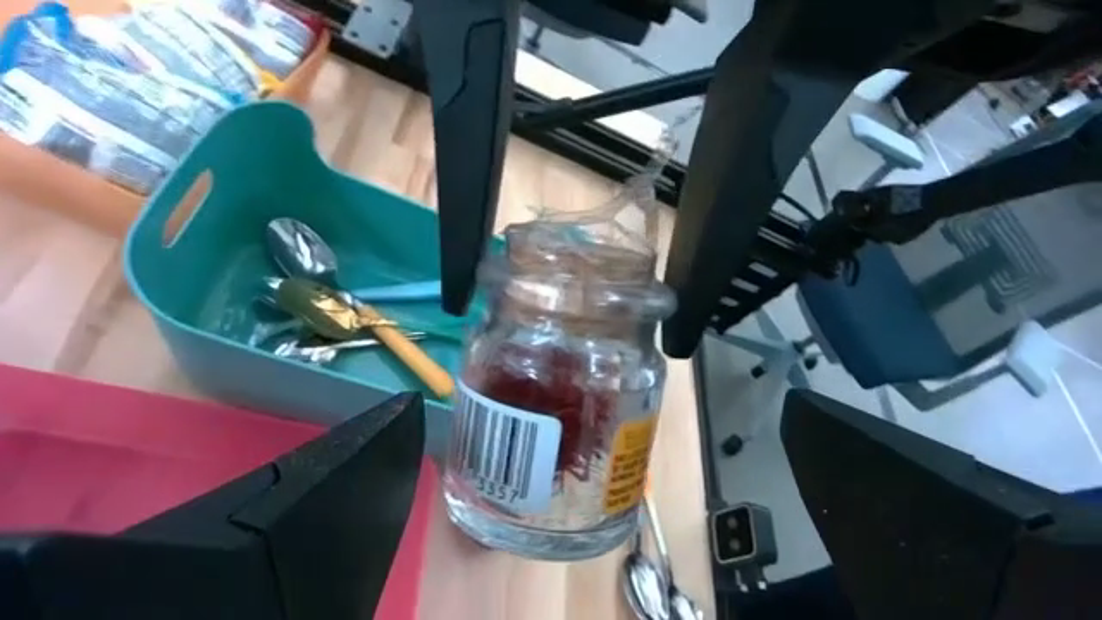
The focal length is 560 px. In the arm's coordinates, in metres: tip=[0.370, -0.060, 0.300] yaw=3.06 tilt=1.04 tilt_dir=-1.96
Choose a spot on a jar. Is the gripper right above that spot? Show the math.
Jar: pixel (560, 381)
Going straight down, the gripper lands at: (607, 412)
Error right in the picture ≈ -0.016 m
Error up in the picture ≈ -0.002 m
Picture right, in the arm's axes = (cos(yaw), sin(yaw)) = (cos(3.06), sin(3.06)) = (-0.997, 0.082)
Picture up, in the arm's axes = (-sin(yaw), cos(yaw)) = (-0.082, -0.997)
Move = error right × picture right + error up × picture up = -0.016 × (-0.997, 0.082) + (-0.002) × (-0.082, -0.997) = (0.016, 0.001) m
New position = tip + move = (0.370, -0.060) + (0.016, 0.001) = (0.386, -0.059) m
Distance to move = √(0.016² + 0.001²) = 0.016 m
Lined up (within 0.02 m)? 0.016 < 0.02, so yes
